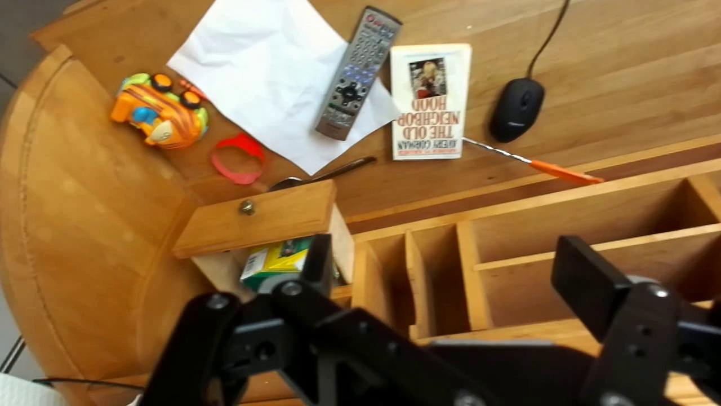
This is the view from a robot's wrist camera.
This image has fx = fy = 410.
### The surface at (320, 128) closer than the box at (275, 262)? Write 1 for yes and 0 for no.
0

### Checking: how far is the surface at (320, 128) from the box at (275, 262)? Reply in plain English.
Best guess: 0.216 metres.

### Quick one: how much further out is the surface at (403, 74) than the surface at (186, 358)? Reply in plain English.
I'd say 0.475 metres.

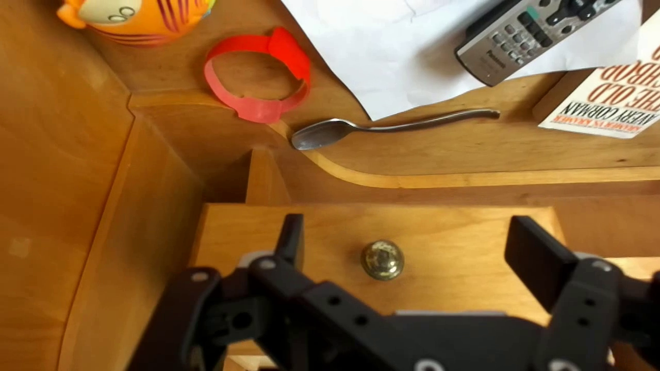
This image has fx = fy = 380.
### The surface at (308, 270) closer than the surface at (483, 166)? Write 1 for yes and 0 for no.
1

### Checking: how far is the surface at (565, 211) from the surface at (61, 36)? Reply in plain English.
Best guess: 0.552 metres.

### Quick one: how much further out is the surface at (565, 211) than the surface at (61, 36)? Reply in plain English.
I'd say 0.210 metres.

